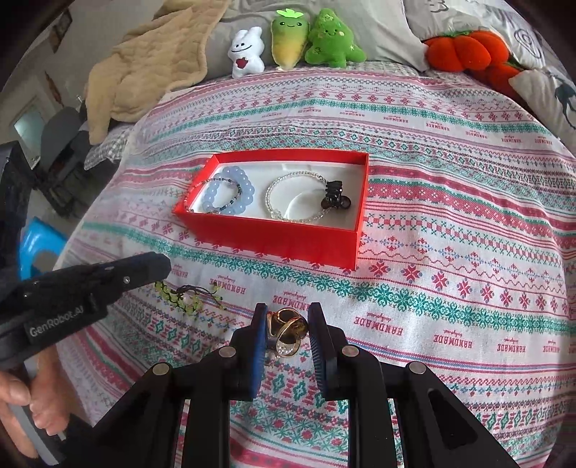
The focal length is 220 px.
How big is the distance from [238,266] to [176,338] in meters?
0.097

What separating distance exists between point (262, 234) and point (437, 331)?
167mm

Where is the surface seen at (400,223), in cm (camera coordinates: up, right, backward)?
(3.0, 10.8, -19.6)

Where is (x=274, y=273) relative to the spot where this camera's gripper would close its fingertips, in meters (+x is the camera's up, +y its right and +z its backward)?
(0.019, -0.014, -0.065)

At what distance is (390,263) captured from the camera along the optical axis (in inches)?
6.93

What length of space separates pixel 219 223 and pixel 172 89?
664mm

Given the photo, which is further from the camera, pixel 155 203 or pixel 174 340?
pixel 155 203

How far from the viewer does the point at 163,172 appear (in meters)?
0.326

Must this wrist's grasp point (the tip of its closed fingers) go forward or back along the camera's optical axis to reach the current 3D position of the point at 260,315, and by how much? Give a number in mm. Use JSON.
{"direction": "back", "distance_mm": 23}

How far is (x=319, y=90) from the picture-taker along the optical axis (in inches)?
12.40

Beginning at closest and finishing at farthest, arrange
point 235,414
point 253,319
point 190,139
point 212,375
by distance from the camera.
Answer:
1. point 212,375
2. point 253,319
3. point 235,414
4. point 190,139

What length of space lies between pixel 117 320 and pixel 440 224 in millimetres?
381

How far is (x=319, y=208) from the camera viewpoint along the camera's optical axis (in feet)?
0.615

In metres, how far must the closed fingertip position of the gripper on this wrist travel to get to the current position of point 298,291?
0.051

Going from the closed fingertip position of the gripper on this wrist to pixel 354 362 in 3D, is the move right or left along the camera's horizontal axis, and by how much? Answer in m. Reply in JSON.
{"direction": "right", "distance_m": 0.022}

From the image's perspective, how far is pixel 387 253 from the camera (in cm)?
18.5

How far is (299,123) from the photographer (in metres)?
0.299

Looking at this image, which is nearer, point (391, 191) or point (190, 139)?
point (391, 191)

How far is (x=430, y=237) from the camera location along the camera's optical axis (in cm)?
17.7

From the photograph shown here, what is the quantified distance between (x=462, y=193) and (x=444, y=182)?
2.5 centimetres

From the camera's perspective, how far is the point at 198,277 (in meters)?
0.214

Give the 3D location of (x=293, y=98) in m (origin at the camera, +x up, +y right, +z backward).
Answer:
(0.285, 0.007, -0.334)

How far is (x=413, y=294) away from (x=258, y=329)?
0.424 feet

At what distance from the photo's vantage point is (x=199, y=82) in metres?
0.569

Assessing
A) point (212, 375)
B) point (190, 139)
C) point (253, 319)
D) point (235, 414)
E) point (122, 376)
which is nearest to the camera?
point (212, 375)

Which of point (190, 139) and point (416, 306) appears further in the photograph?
point (190, 139)

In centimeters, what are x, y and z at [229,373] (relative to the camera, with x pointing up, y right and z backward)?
(-4.3, -2.1, -6.9)
